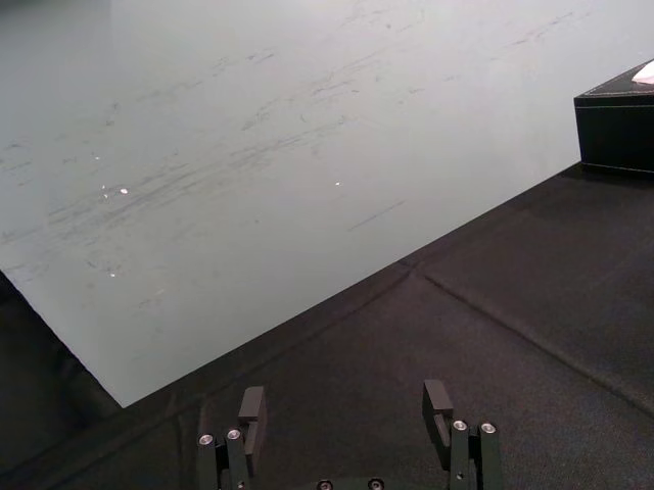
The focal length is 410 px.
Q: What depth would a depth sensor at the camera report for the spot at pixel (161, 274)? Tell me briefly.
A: Roughly 66.1 centimeters.
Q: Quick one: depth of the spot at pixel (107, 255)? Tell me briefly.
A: Somewhere near 62.9 centimeters.
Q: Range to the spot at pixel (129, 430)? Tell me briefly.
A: Approximately 50.1 centimeters.
